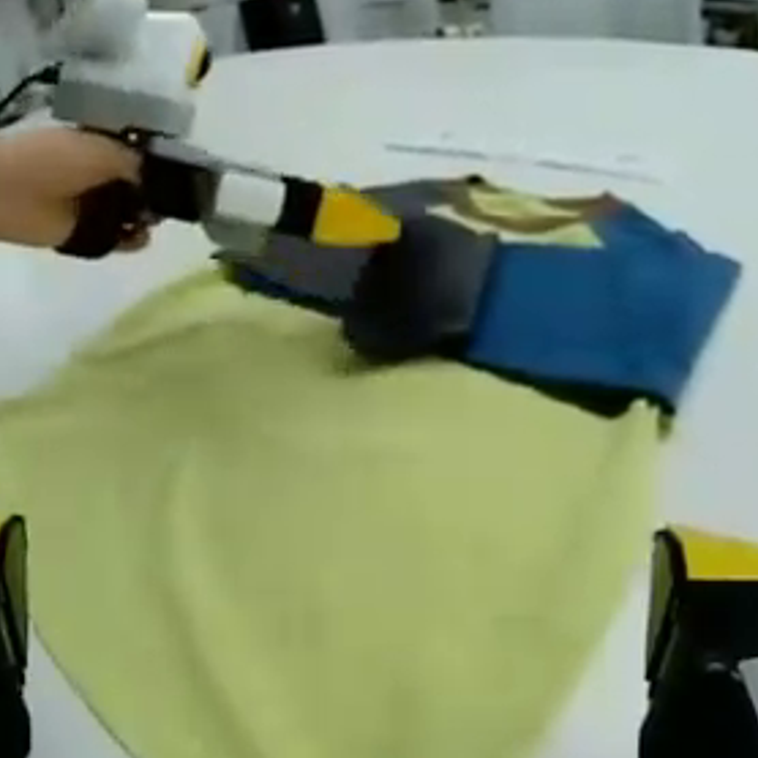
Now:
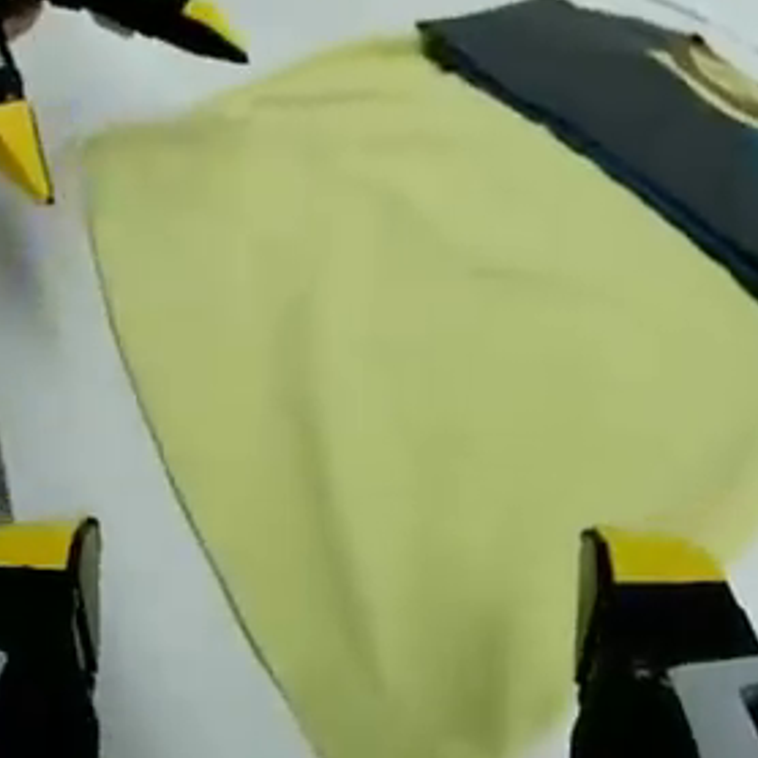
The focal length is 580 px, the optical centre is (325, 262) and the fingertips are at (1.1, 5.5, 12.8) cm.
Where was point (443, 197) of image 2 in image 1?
[260, 410]
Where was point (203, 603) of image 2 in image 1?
out of view
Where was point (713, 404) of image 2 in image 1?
[540, 507]
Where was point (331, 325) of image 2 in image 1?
[186, 543]
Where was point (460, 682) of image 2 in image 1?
out of view
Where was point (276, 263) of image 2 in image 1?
[131, 497]
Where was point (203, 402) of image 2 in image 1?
[93, 628]
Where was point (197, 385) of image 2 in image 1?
[86, 616]
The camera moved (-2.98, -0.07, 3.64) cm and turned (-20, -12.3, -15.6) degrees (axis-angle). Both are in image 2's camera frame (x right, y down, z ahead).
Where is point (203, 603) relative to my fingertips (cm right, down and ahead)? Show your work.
In image 1: out of view, so can't triangulate
Depth by eye ≈ 15.0 cm
Right of the camera ≈ -3.7 cm
Down from the camera ≈ 10.3 cm
From the fingertips = (right, down, depth) - fingertips = (-3.7, 10.3, 15.0) - (1.1, 5.5, 12.8) = (-4.8, 4.8, 2.2) cm
Between the fingers? no
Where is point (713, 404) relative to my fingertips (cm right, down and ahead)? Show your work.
In image 1: (540, 507)
Lens distortion: too large to triangulate
Depth by eye ≈ 16.9 cm
Right of the camera ≈ 13.8 cm
Down from the camera ≈ 5.1 cm
From the fingertips = (right, down, depth) - fingertips = (13.8, 5.1, 16.9) - (1.1, 5.5, 12.8) = (12.7, -0.4, 4.1) cm
Between the fingers? no
